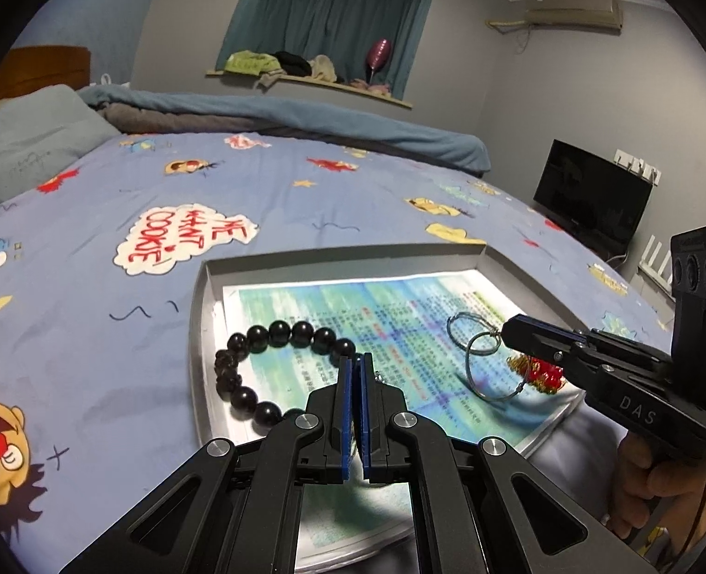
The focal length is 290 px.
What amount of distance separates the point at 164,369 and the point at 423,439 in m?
0.14

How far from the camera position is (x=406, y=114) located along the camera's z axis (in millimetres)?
1990

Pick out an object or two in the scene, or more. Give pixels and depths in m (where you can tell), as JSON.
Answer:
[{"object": "black bead bracelet", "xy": [269, 334]}, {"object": "rolled blanket", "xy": [288, 123], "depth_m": 0.890}, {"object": "thin silver ring", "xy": [492, 373]}, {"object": "silver bangle", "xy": [464, 320]}, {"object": "blue cartoon bedsheet", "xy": [102, 313]}, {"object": "dark TV", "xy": [594, 197], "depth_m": 1.051}]

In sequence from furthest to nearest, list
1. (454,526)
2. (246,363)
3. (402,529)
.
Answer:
(246,363) → (402,529) → (454,526)

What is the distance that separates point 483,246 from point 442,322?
0.13 meters

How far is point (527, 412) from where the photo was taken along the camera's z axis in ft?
0.51

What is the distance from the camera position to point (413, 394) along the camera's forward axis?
15.9 centimetres

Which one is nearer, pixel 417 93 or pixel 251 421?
pixel 251 421

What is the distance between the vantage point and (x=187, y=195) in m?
0.34

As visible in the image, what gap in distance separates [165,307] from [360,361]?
0.15 metres

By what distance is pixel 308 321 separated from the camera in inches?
7.63

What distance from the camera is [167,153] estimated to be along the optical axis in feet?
1.67

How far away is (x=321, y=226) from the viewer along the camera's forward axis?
330mm

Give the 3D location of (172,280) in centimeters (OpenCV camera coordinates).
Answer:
(-14.3, -0.6, 19.4)

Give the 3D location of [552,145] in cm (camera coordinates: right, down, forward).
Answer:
(119.6, -86.4, 125.4)

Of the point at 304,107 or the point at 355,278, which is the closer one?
the point at 355,278

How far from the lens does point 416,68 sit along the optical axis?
1.75 metres

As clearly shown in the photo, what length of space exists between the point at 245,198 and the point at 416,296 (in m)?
0.27
